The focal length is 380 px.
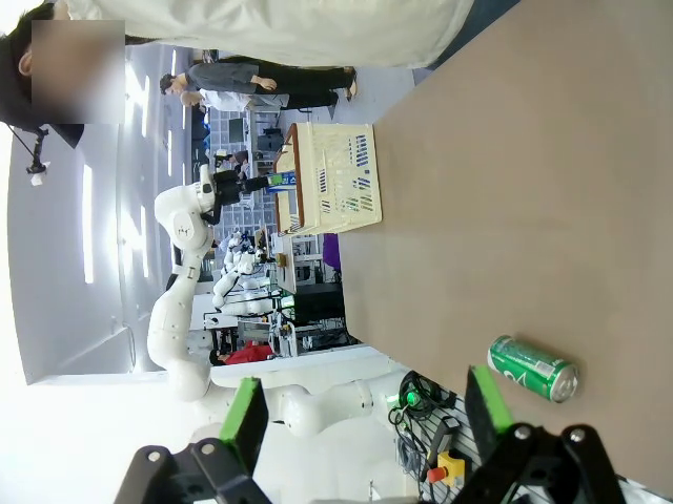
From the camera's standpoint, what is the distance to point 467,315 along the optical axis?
613 mm

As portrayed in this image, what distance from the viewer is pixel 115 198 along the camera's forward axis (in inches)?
143.77

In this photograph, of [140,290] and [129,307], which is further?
[140,290]

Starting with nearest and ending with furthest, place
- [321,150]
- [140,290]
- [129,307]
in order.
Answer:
[321,150]
[129,307]
[140,290]

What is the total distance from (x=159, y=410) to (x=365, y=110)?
284.6 cm

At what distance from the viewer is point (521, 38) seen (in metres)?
0.406

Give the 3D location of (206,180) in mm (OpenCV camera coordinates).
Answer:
(-326, -201, 915)

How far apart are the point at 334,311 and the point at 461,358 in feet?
9.603

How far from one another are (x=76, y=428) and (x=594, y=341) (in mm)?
2361

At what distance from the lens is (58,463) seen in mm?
1597

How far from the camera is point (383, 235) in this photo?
0.926 metres

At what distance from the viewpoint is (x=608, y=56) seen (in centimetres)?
28.5

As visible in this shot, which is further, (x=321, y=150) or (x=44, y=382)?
(x=44, y=382)

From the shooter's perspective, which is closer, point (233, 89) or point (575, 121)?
point (575, 121)

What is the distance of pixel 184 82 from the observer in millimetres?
2926

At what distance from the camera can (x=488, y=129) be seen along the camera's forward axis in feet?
1.678

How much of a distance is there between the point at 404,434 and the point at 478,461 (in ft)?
1.047

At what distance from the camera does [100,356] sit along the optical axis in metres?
2.863

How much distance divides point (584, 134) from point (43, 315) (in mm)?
2772

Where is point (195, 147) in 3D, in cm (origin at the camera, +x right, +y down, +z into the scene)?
(-262.0, -209.5, 658.2)

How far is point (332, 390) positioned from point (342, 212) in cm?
52.5

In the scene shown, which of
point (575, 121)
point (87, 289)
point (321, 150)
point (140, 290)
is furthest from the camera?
point (140, 290)

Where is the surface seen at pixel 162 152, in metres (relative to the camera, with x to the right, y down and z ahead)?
(-3.046, -1.881, 6.057)
